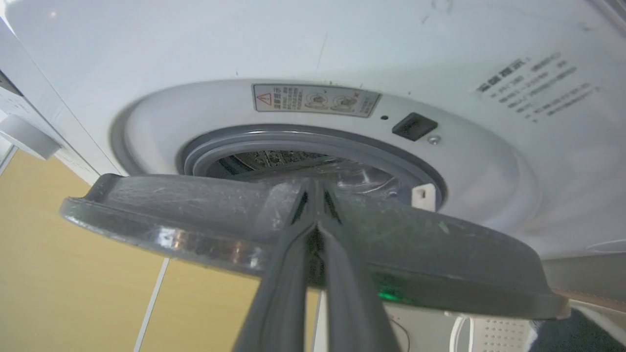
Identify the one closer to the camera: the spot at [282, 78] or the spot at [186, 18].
The spot at [186, 18] is closer.
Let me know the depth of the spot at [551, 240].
The spot at [551, 240] sits about 30.7 centimeters away.
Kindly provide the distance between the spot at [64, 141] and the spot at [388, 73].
It comes to 33.3 centimeters.
